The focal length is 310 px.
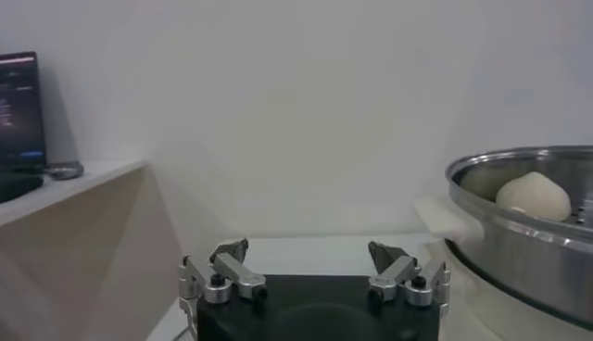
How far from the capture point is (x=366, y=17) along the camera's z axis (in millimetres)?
594

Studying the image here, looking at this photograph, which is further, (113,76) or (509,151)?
(113,76)

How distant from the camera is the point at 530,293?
9.44 inches

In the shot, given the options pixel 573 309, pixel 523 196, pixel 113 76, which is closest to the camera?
pixel 573 309

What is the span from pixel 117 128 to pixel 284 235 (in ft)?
1.554

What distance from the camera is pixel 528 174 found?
0.383 meters

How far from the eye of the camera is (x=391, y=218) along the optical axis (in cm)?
68.6

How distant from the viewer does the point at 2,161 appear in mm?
698

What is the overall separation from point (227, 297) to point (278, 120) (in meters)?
0.549

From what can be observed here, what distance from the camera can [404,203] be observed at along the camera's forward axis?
0.674 meters

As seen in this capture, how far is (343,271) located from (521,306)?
0.340 m

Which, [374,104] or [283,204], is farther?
[283,204]

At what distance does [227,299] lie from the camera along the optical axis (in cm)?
14.4

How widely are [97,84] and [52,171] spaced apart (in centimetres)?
23.4

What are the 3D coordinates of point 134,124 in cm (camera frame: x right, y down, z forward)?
(-38.3, -11.1, 71.2)

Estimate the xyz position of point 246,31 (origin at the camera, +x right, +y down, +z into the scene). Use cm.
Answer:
(-10.8, -29.1, 62.9)

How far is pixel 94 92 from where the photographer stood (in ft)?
2.314

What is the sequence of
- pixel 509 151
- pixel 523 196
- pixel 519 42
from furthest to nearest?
pixel 519 42 > pixel 509 151 > pixel 523 196

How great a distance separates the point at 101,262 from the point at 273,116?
2.079ft

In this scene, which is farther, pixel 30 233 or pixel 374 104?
pixel 30 233

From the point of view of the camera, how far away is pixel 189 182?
73.0 centimetres

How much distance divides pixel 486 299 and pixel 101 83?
82.2 centimetres

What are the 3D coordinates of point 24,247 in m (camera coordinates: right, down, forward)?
(-0.772, 0.214, 0.851)
